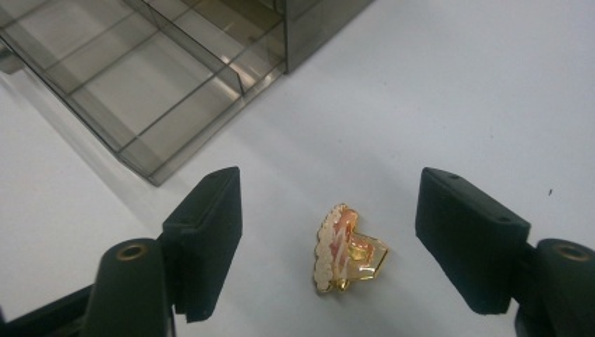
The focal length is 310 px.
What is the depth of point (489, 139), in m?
0.160
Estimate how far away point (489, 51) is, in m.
0.187
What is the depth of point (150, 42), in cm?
18.4
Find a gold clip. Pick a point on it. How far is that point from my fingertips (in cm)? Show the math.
Where the fingertips would meet: at (321, 186), depth: about 11.2 cm
Gold clip: at (352, 253), depth: about 12.9 cm
Ahead = object depth - fingertip depth = 12.9 - 11.2 = 1.7 cm
Right of the fingertips: about 1.5 cm
Down from the fingertips: about 2.9 cm
Total distance = sqrt(ahead^2 + right^2 + down^2) = sqrt(1.7^2 + 1.5^2 + 2.9^2) = 3.7 cm
